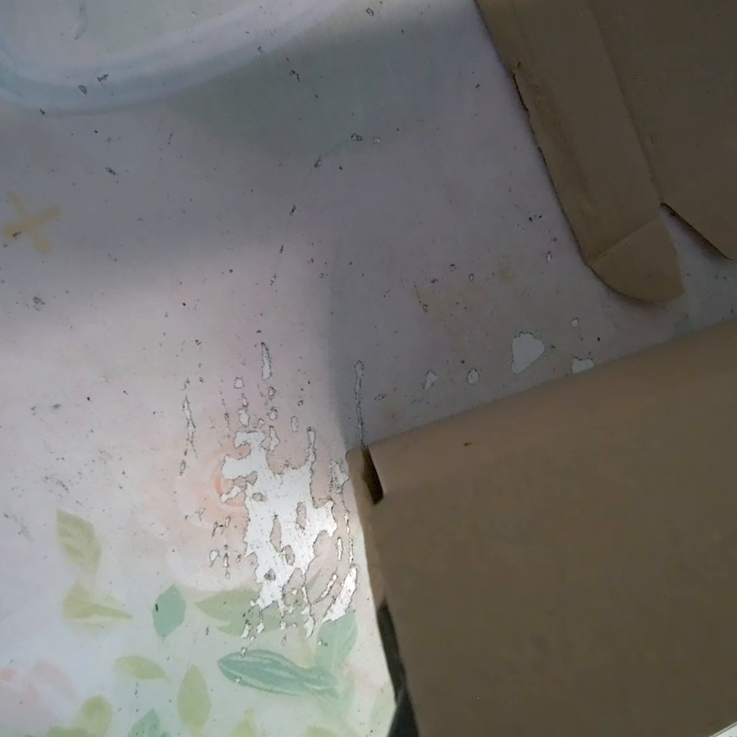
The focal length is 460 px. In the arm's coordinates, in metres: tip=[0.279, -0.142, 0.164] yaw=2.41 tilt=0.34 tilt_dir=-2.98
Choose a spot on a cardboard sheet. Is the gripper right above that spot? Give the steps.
Cardboard sheet: pixel (706, 82)
Going straight down, the gripper lands at: (356, 459)
Gap right in the picture ~ 0.185 m
Gap up in the picture ~ 0.180 m
Picture right, in the arm's axes = (cos(yaw), sin(yaw)) = (cos(2.41), sin(2.41)) = (-0.744, 0.668)
Picture up, in the arm's axes = (-sin(yaw), cos(yaw)) = (-0.668, -0.744)
Move = gap right * picture right + gap up * picture up = 0.185 * (-0.744, 0.668) + 0.180 * (-0.668, -0.744) = (-0.258, -0.010) m
Goal = tip + move = (0.279, -0.142) + (-0.258, -0.010) = (0.021, -0.152) m
Length of the move = sqrt((-0.258)**2 + (-0.010)**2) = 0.258 m
Lined up (within 0.02 m)? 0.258 >= 0.02, so no
